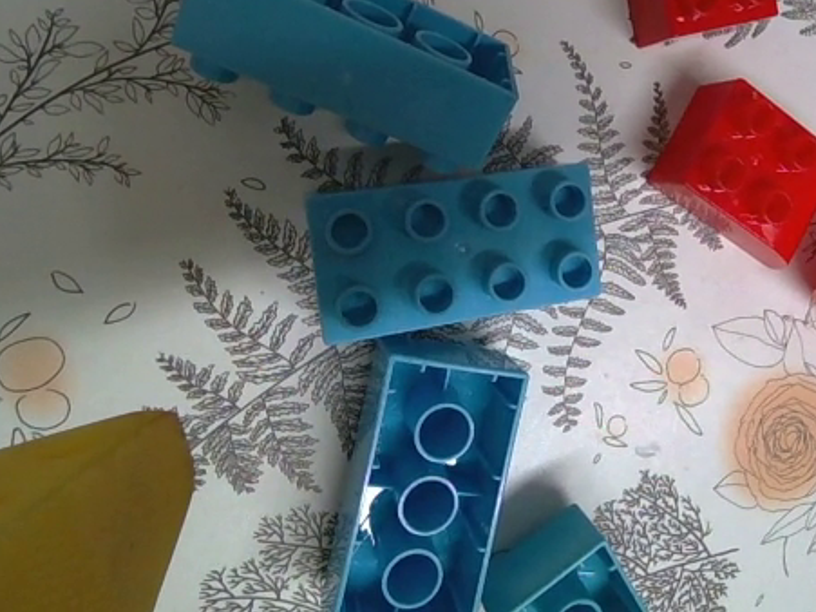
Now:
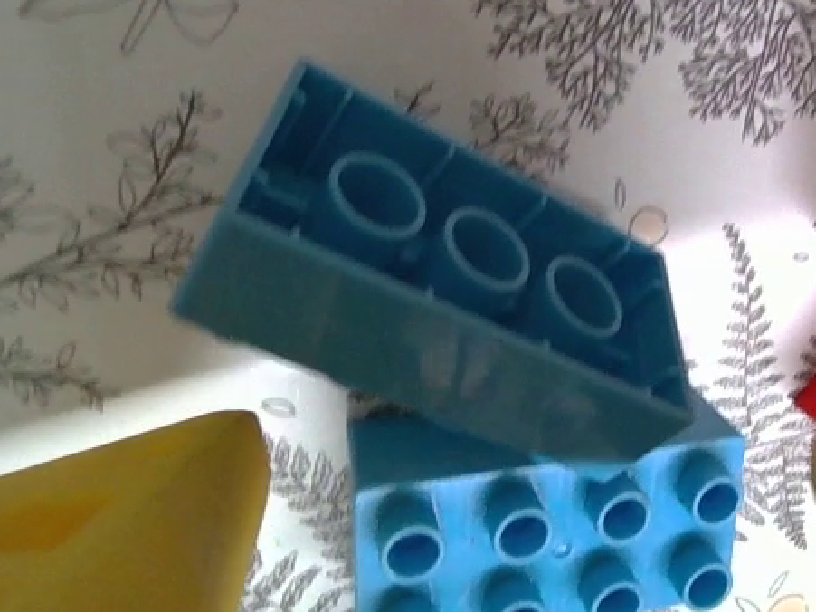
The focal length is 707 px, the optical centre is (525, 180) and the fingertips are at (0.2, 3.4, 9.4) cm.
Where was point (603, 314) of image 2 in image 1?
[458, 55]
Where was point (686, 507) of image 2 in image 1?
[548, 211]
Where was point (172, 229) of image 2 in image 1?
[170, 54]
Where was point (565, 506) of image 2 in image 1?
[459, 212]
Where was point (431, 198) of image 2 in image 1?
out of view
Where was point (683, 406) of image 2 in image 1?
[511, 90]
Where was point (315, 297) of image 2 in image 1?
[266, 7]
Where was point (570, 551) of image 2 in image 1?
[469, 252]
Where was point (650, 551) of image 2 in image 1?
[532, 257]
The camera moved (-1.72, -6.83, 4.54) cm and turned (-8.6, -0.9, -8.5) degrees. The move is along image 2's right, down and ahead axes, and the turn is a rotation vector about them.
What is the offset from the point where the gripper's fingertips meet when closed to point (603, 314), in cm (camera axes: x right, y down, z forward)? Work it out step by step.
In image 1: (458, 55)
Lens distortion: small
With the camera's turn undone = (458, 55) rotated by (8.6, 0.9, 8.5) degrees = (495, -66)
Disparity in y = -66 - 314 = -380 px
Pixels from centre = -66 - 180 = -246 px
Depth = (focal length × move down - pixels from centre × move ahead) / disparity = (707 × (-6.83) - (-246) × 4.54) / (-380) = (-4828.81 - (-1116.84)) / (-380) = -3711.97 / (-380) = 9.8 cm
Right of the camera = (x - centre x) × depth / focal length = (603 - 525) × 9.8 / 707 = 1.1 cm
Down from the camera = (y - centre y) × depth / focal length = (314 - 180) × 9.8 / 707 = 1.9 cm
From the fingertips = (right, down, depth) - fingertips = (1.1, 1.9, 9.8) - (0.2, 3.4, 9.4) = (0.9, -1.5, 0.4) cm
Would the fingertips close on that exact spot? maybe
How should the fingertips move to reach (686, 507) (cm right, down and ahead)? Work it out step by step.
In image 1: (548, 211)
Lens distortion: small
With the camera's turn undone = (548, 211) rotated by (8.6, 0.9, 8.5) degrees = (562, 109)
Disparity in y = 109 - 507 = -398 px
Pixels from centre = 109 - 180 = -71 px
Depth = (focal length × move down - pixels from centre × move ahead) / disparity = (707 × (-6.83) - (-71) × 4.54) / (-398) = (-4828.81 - (-322.34)) / (-398) = -4506.47 / (-398) = 11.3 cm
Right of the camera = (x - centre x) × depth / focal length = (686 - 525) × 11.3 / 707 = 2.6 cm
Down from the camera = (y - centre y) × depth / focal length = (507 - 180) × 11.3 / 707 = 5.2 cm
From the fingertips = (right, down, depth) - fingertips = (2.6, 5.2, 11.3) - (0.2, 3.4, 9.4) = (2.4, 1.8, 1.9) cm
Would the fingertips close on that exact spot? no
